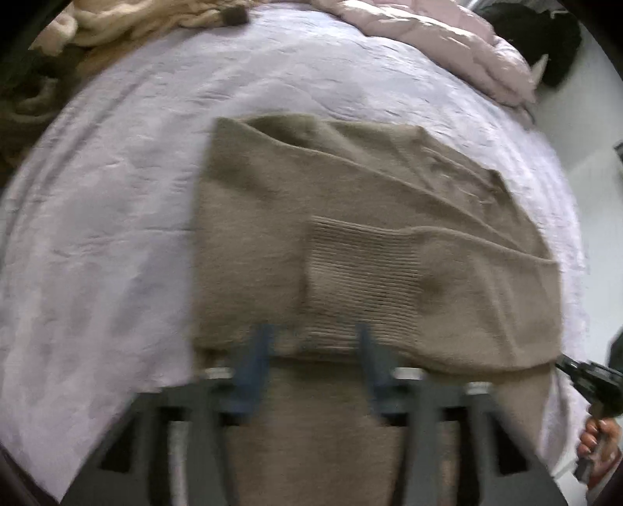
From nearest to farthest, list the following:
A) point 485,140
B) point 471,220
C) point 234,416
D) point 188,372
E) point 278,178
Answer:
1. point 234,416
2. point 188,372
3. point 278,178
4. point 471,220
5. point 485,140

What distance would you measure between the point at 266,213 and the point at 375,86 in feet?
0.69

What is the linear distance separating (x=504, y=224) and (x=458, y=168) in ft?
0.28

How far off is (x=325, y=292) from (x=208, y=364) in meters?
0.08

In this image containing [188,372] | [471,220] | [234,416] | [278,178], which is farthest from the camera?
[471,220]

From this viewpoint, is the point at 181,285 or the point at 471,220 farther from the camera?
the point at 471,220

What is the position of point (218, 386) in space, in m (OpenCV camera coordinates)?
(-0.032, 0.042, 0.069)

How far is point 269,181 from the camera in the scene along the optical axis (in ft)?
0.50

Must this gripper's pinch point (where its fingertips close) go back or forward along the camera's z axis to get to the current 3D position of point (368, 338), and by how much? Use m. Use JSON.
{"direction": "back", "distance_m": 0.031}

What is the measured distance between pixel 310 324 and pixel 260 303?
3.0 centimetres

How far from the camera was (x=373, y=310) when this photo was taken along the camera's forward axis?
0.14 m

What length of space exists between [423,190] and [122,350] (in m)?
0.25

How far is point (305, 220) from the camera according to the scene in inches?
5.85

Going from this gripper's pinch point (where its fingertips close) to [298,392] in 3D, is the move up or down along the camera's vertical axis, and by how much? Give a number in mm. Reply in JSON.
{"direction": "down", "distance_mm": 36}

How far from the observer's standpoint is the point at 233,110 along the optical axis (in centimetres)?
16.5

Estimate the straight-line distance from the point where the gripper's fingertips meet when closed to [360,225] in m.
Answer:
0.07

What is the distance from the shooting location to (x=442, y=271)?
15.6cm

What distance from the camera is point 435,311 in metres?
0.15

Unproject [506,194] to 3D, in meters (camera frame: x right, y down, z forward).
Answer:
(0.239, -0.085, 0.212)

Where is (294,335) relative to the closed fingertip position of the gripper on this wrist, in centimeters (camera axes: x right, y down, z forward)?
(-1.0, 0.4, -0.6)

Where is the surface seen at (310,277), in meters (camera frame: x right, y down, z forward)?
(-0.001, 0.008, 0.134)

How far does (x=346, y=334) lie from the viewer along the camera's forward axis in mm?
125

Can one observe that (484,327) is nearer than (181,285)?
No

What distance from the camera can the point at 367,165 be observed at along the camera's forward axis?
172mm

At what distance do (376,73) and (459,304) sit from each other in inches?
10.96

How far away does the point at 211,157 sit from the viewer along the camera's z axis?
14.4 cm

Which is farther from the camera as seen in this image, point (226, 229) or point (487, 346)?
point (487, 346)
